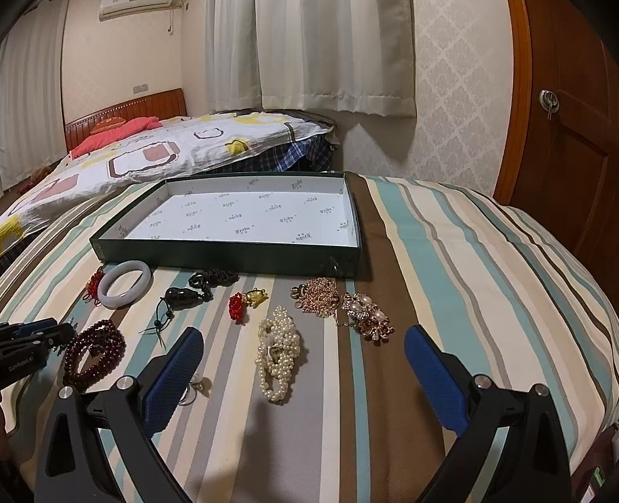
depth to the surface at (417,390)	136 millimetres
deeper of the surface at (200,66) and the surface at (285,394)	the surface at (200,66)
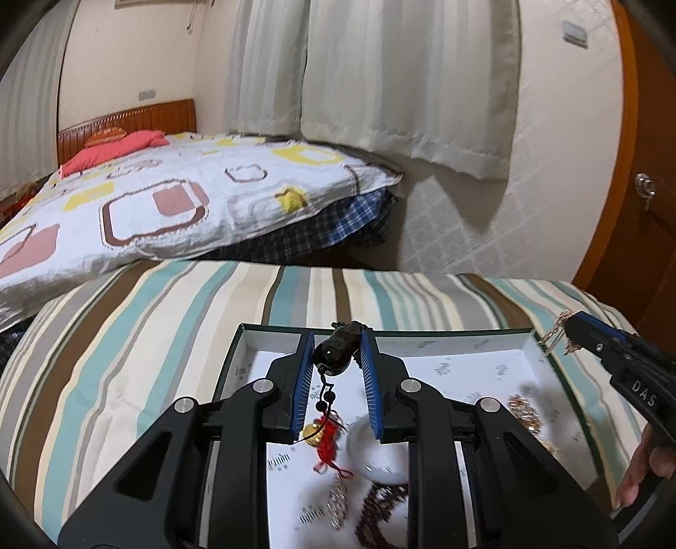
depth to the surface at (325,490)	137 millimetres
deeper of the surface at (260,123) and the surface at (213,120)	the surface at (213,120)
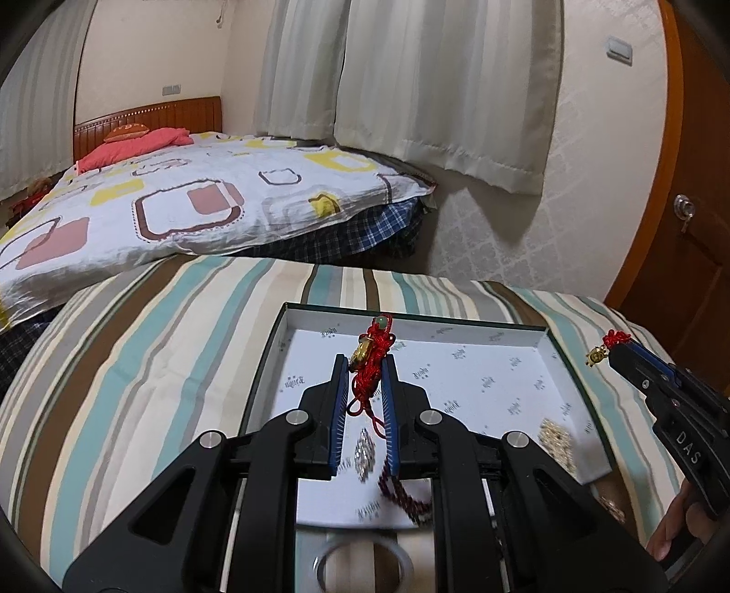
depth to the surface at (466,364)	295 millimetres
deeper of the surface at (587,313) and the surface at (146,333)	the surface at (587,313)
